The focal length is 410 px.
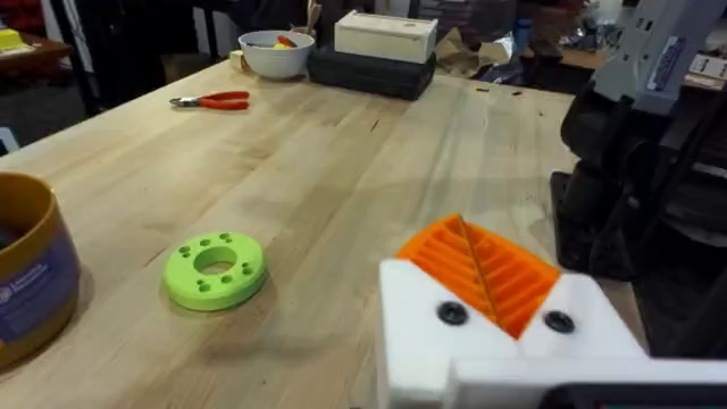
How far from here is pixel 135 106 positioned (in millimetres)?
707

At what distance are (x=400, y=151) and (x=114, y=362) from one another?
0.440 metres

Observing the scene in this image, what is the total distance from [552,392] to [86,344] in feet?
1.154

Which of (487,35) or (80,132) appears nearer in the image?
(80,132)

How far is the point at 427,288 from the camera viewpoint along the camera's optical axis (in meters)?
0.123

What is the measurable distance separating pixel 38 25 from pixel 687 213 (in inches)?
185.96

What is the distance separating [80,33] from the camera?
249.5cm

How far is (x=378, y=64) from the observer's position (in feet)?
2.559

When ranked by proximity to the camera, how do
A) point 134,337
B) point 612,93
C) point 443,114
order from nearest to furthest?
point 134,337 → point 612,93 → point 443,114

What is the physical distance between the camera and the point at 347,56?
0.809 meters

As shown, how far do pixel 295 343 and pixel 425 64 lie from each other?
620mm

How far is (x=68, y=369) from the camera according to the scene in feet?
0.995

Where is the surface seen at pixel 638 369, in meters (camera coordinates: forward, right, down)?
(0.087, 0.059, 0.034)

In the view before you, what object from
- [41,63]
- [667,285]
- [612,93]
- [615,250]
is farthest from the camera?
[667,285]

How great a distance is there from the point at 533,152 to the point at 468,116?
0.493 feet

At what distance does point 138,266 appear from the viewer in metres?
0.394

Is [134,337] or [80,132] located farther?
[80,132]

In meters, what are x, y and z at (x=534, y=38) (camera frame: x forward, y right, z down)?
(1.811, 0.763, -0.748)

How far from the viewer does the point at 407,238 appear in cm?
45.0

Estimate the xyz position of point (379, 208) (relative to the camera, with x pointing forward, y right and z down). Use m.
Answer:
(0.494, 0.024, -0.001)

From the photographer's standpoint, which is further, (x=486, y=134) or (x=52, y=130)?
(x=52, y=130)

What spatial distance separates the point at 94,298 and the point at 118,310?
2.9cm

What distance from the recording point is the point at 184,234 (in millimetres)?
435
